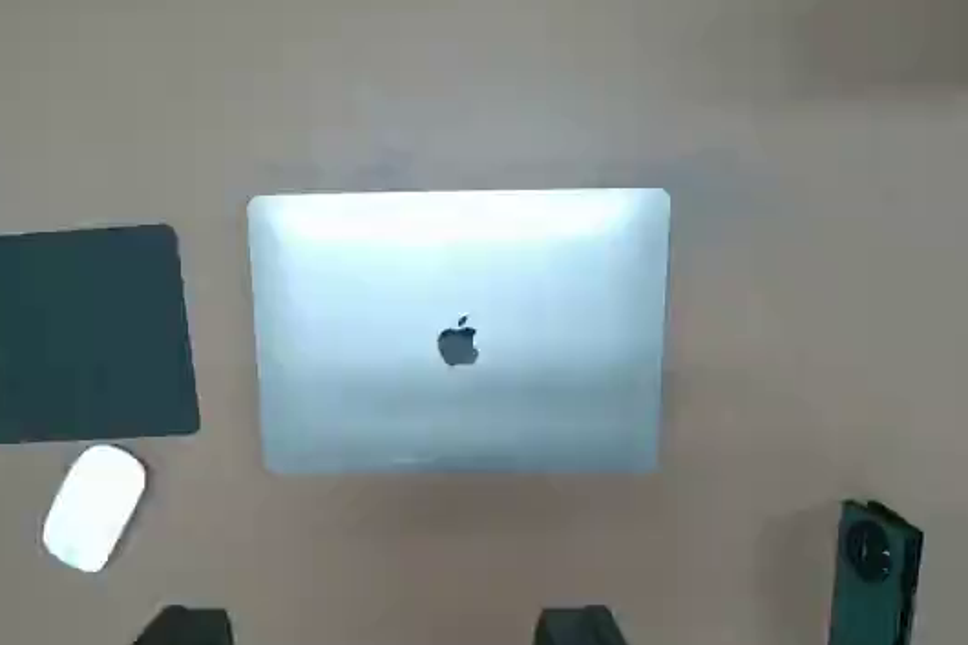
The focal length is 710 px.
I'm about to grab the white mouse. How wide is it?
about 6.0cm

I'd like the distance from the camera to the dark model phone.
about 52.7cm

Not the pixel distance, the real one: how far is the closed silver laptop at pixel [459, 331] from the white mouse at pixel [95, 507]?
about 32.1cm

